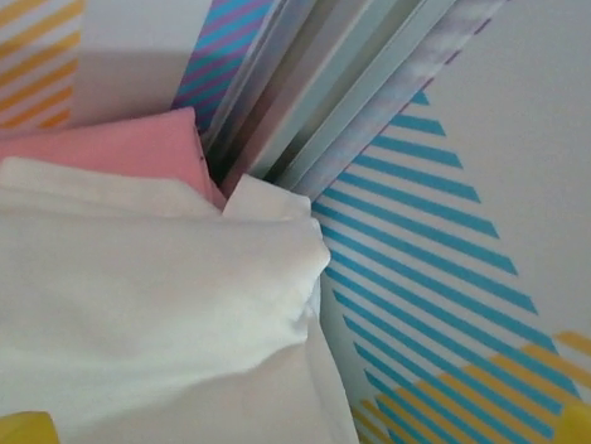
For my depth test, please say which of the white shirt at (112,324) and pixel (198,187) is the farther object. pixel (198,187)
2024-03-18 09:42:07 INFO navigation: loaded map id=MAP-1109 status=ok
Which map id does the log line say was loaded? The log line says the map id is MAP-1109.
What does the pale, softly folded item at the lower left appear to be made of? Fabric
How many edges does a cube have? A cube has twelve edges.
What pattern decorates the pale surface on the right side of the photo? Diagonal coloured stripes
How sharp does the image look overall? The image is somewhat soft and lacks fine detail.
